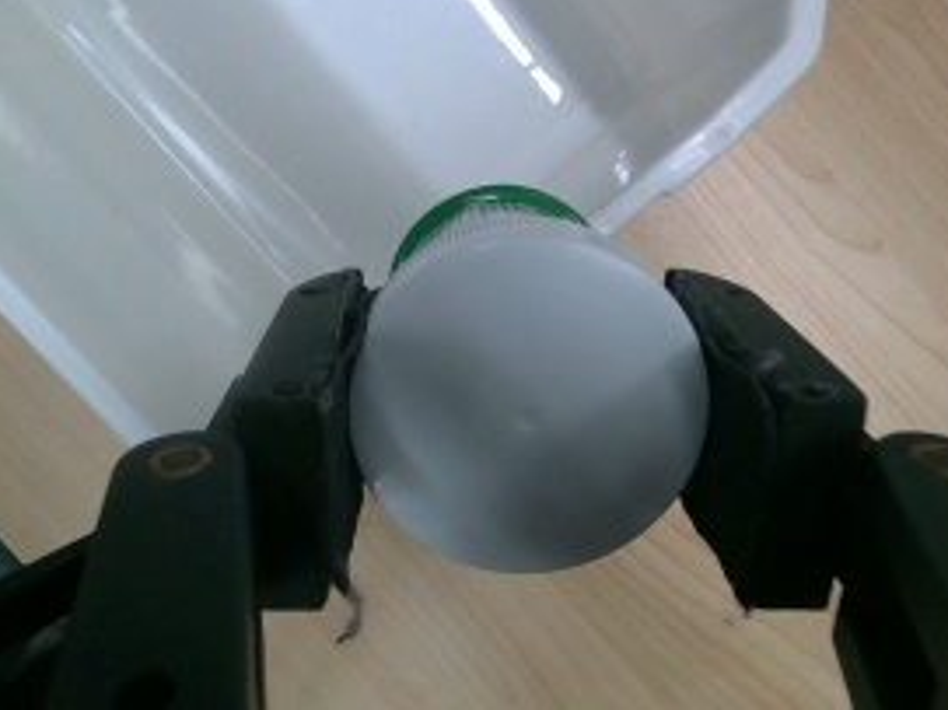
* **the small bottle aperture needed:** 4.0 cm.
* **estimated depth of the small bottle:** 8.4 cm.
